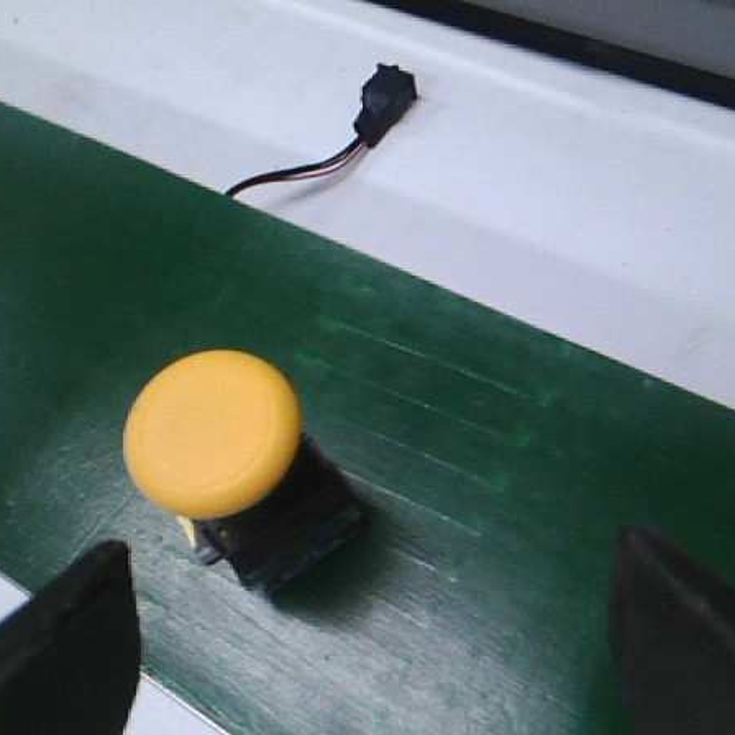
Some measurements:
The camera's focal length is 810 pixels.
### If x runs from the photo's left edge rightward, is the yellow button at <214, 427>'s x minus the small black connector at <389, 94>'s x negative?
yes

### Does dragging the yellow button at <214, 427> leftward take it away from the middle of the image?
yes

### If you slide a card upward over the picture from the bottom, which of the yellow button at <214, 427> or the small black connector at <389, 94> disappears later?
the small black connector

